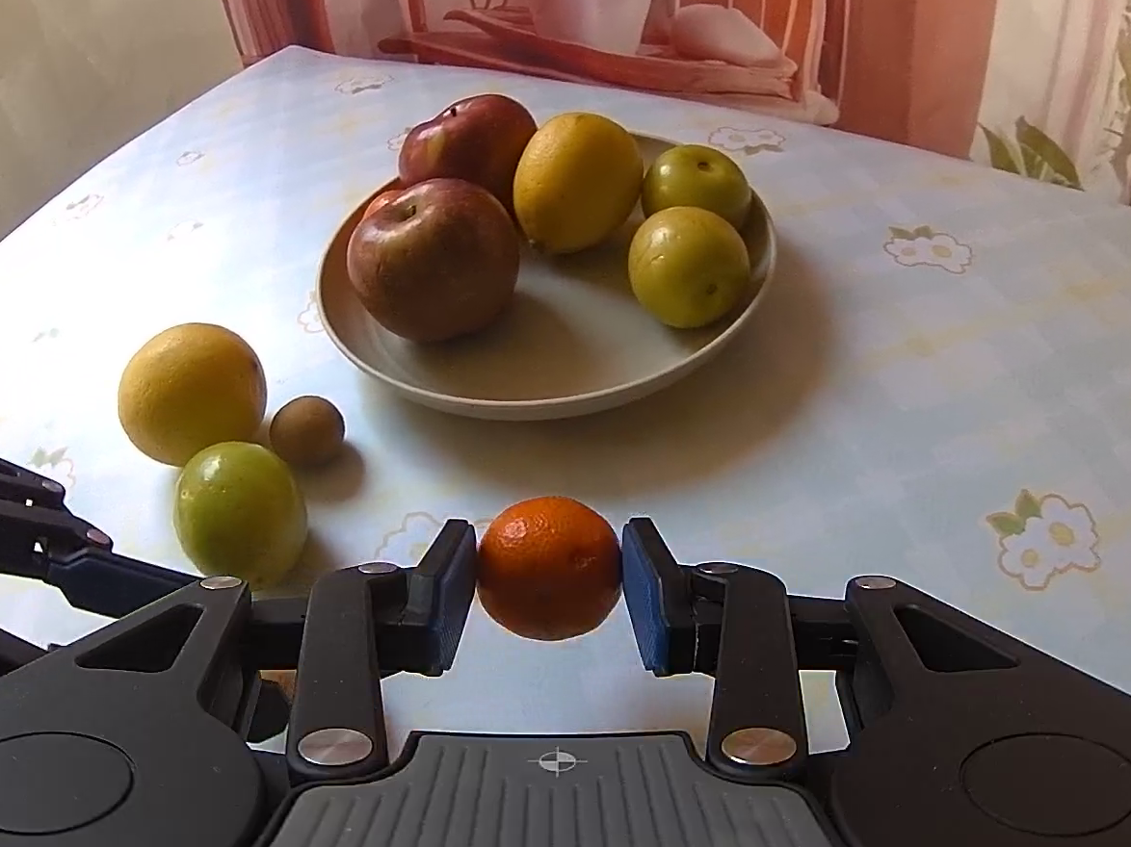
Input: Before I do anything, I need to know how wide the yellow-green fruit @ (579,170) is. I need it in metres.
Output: approx. 0.05 m
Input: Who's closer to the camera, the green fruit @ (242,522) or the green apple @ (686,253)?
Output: the green fruit
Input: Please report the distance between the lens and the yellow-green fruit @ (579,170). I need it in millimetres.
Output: approx. 293 mm
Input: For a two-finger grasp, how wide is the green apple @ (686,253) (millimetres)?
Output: approx. 46 mm
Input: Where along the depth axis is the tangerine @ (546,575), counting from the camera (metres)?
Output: approx. 0.13 m
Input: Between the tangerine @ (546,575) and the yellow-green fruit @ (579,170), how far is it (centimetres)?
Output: approx. 20 cm
